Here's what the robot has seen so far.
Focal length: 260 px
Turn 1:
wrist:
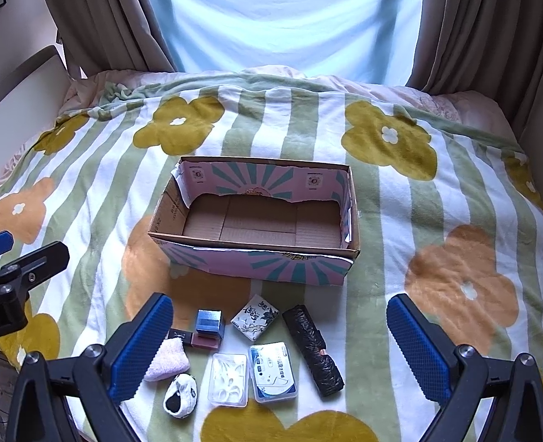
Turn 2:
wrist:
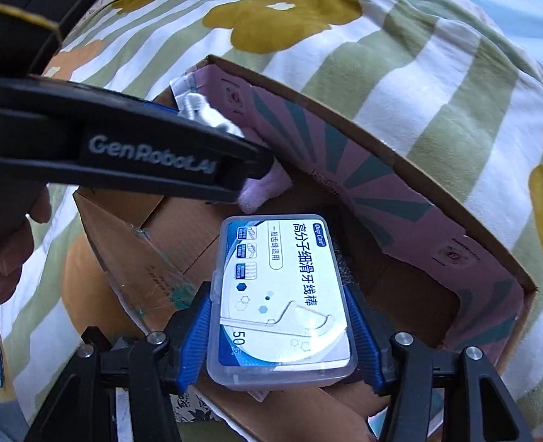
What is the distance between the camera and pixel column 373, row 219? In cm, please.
18.8

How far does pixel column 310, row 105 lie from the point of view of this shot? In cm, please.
15.4

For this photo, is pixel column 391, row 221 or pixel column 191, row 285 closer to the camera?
pixel column 391, row 221

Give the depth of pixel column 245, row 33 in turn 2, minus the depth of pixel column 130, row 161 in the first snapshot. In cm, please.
-26.1

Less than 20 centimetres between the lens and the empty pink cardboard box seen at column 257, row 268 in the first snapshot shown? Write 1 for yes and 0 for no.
0

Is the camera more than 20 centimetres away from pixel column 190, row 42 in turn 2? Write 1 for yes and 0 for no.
1

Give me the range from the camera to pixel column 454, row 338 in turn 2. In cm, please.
14.9

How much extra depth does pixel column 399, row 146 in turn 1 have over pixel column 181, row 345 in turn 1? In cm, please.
19.3

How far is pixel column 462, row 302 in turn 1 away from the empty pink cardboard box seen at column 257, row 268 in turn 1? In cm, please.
37.7

